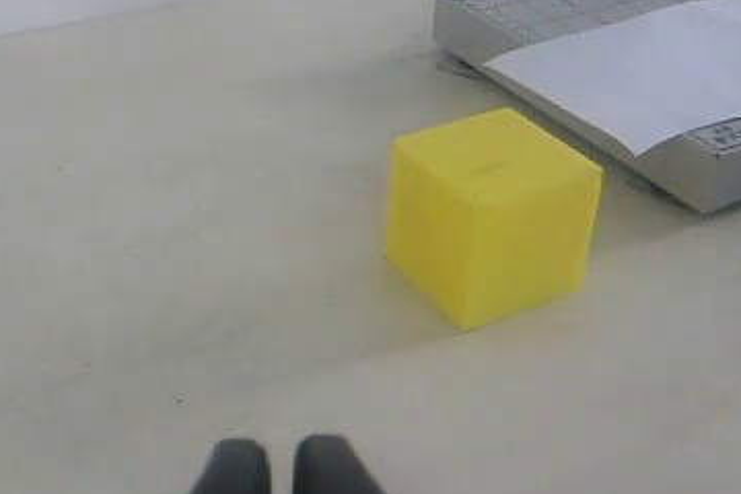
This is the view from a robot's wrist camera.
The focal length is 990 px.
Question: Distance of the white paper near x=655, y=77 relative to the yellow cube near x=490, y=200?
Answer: 18.4 centimeters

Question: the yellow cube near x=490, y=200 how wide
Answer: 9.1 centimeters

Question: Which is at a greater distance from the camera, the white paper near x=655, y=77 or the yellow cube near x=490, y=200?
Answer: the white paper

